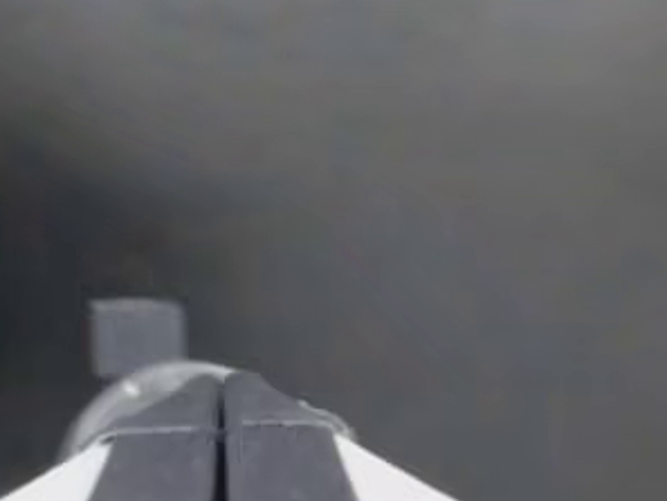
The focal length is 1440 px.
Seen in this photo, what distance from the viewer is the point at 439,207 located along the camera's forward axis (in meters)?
0.32

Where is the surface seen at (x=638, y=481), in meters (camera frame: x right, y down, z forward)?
(0.061, 0.047, 0.291)

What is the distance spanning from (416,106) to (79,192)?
8.2 centimetres

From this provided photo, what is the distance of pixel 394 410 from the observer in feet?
0.94

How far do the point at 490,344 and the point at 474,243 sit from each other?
2.5 centimetres

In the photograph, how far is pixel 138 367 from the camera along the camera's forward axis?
275 mm

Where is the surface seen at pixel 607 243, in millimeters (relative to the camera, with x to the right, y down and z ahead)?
(60, -1, 323)

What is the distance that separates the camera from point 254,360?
11.15 inches

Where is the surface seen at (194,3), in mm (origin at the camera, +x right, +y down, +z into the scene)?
(-32, -57, 331)

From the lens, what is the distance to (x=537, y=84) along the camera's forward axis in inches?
13.56

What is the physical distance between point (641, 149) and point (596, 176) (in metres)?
0.02

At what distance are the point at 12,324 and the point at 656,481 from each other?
13.2 cm

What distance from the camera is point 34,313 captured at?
27.7 centimetres

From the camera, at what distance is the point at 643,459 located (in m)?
0.29

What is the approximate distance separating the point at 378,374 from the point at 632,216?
0.08m

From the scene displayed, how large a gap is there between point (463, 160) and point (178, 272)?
0.07 metres

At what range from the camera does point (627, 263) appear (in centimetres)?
32.1

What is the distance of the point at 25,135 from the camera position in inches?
11.79
